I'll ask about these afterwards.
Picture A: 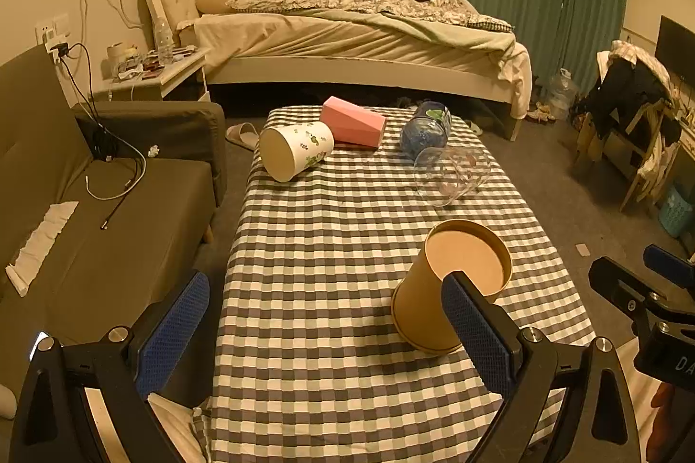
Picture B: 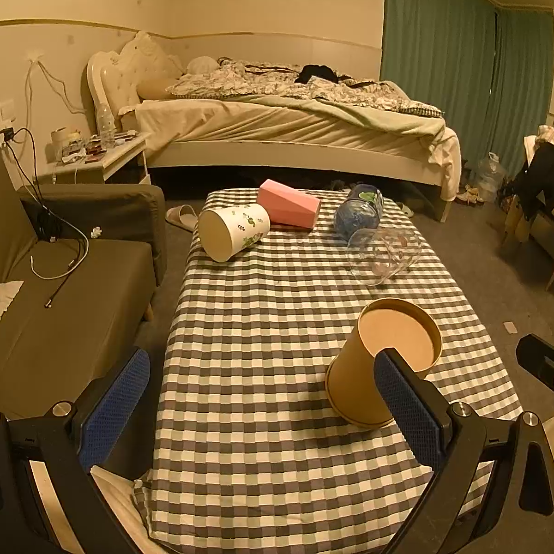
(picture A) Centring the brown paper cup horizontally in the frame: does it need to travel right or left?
Left
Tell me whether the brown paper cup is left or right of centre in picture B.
Right
